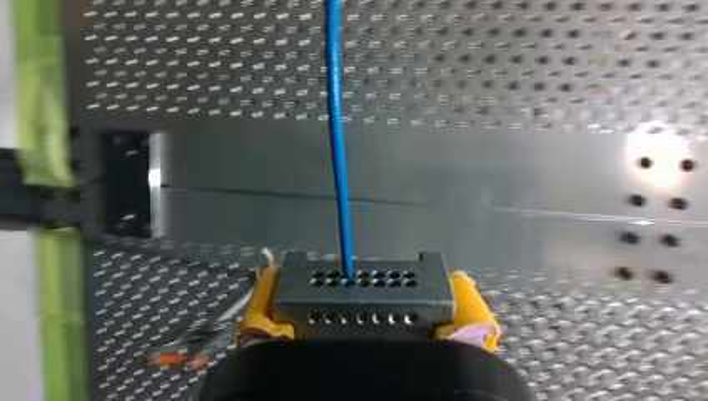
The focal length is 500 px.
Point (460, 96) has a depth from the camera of 41 centimeters.
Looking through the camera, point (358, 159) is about 43 centimeters away.
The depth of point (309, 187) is 45 centimeters.
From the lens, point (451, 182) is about 42 centimeters away.
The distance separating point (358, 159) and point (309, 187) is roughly 5 centimeters.
